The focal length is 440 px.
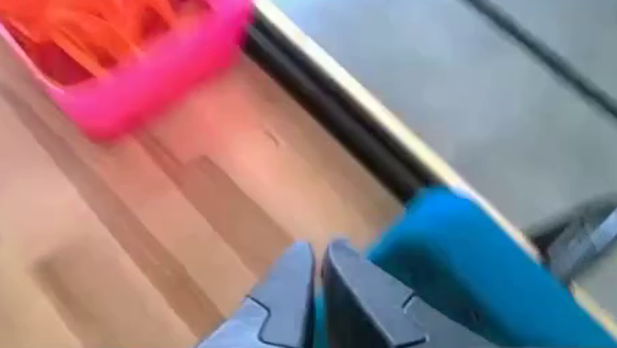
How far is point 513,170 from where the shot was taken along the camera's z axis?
1.378 metres

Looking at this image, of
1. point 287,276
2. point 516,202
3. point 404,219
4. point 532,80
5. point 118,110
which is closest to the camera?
point 287,276

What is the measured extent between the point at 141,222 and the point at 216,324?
0.070 m

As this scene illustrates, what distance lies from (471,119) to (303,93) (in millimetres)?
1259

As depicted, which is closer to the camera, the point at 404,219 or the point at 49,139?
the point at 404,219

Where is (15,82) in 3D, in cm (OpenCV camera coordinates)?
(-18.1, -5.6, 26.3)

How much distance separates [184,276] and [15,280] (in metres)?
0.085

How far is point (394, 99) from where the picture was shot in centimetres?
141.5

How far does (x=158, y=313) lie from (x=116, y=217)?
5.8 centimetres

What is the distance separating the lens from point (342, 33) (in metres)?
1.494

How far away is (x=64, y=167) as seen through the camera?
0.247 m

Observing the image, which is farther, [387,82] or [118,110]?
[387,82]

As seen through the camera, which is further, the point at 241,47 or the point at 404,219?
the point at 241,47

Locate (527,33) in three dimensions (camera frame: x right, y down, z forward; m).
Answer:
(0.777, -0.500, 1.639)

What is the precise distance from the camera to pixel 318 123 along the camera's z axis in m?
0.290

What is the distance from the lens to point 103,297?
22.2 cm

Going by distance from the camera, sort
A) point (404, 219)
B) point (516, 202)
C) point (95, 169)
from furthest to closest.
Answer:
point (516, 202)
point (95, 169)
point (404, 219)

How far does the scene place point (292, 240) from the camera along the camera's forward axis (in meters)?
0.255

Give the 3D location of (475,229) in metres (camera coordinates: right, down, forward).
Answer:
(0.079, 0.026, 0.215)

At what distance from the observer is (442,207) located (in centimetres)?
21.0

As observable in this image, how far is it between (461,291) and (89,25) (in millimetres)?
263

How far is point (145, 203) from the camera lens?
0.247m

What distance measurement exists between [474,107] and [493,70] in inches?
7.13
